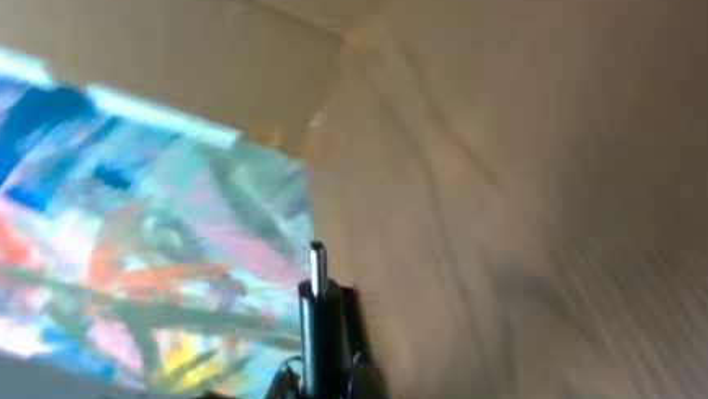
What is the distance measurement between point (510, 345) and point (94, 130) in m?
0.71

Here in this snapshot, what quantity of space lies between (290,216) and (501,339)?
24.55 inches

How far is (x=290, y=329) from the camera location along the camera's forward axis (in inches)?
42.30

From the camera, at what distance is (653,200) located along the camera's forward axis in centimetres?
28.7

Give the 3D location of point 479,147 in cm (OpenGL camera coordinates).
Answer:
(10.0, 4.1, -43.6)

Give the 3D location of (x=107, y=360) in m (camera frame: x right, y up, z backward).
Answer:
(-0.521, -0.340, -1.069)

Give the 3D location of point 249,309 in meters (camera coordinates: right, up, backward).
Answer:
(-0.208, -0.218, -1.033)

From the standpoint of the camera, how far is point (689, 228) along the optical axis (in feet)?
0.87

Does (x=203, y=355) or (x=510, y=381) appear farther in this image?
(x=203, y=355)

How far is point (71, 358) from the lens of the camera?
1.05 meters

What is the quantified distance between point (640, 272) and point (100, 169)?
2.584ft

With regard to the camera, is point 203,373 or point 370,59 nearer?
point 370,59

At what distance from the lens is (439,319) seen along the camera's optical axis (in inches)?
16.49

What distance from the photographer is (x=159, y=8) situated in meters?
0.70

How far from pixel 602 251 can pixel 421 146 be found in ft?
0.80

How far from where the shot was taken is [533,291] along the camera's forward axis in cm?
34.1

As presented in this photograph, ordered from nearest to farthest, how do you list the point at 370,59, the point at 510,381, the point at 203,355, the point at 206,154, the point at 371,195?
the point at 510,381, the point at 371,195, the point at 370,59, the point at 206,154, the point at 203,355

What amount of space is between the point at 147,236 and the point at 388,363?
606mm

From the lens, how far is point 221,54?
0.75 metres

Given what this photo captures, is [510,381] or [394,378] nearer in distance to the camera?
[510,381]

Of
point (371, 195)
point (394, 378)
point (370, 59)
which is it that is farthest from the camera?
point (370, 59)

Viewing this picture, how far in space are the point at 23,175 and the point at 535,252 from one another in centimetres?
80.3

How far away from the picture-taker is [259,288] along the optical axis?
1.01 m
